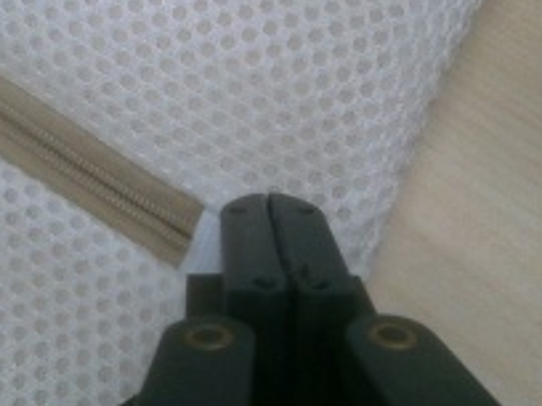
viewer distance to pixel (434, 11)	0.127 m
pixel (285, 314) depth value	0.073 m
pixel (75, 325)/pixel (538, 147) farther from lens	pixel (538, 147)
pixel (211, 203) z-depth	0.098 m
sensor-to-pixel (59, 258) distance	0.094 m
